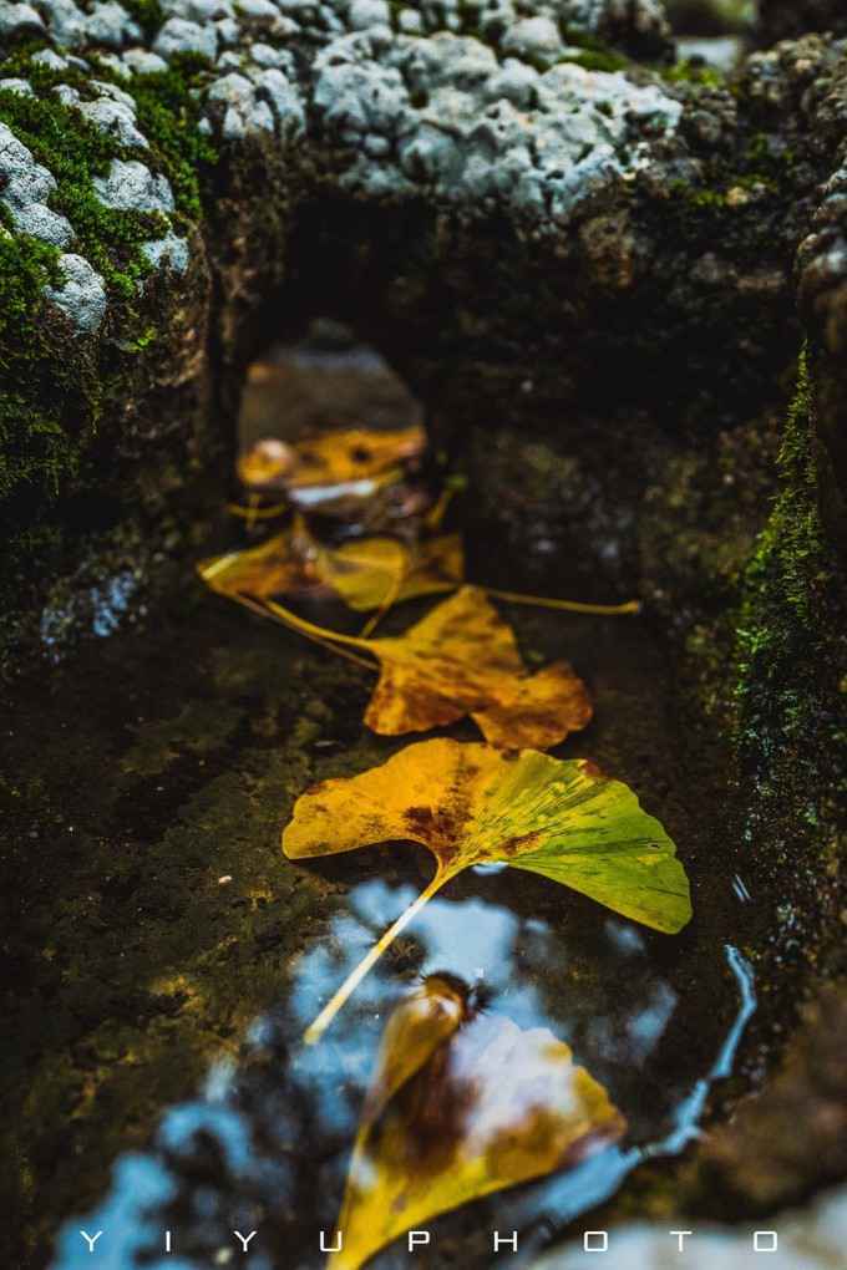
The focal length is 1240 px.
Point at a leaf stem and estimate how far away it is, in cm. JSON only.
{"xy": [373, 959], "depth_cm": 21.7}
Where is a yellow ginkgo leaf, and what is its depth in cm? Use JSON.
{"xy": [500, 831], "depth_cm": 23.4}
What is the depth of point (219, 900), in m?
0.23
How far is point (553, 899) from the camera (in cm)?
22.9
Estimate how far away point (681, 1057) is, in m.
0.20
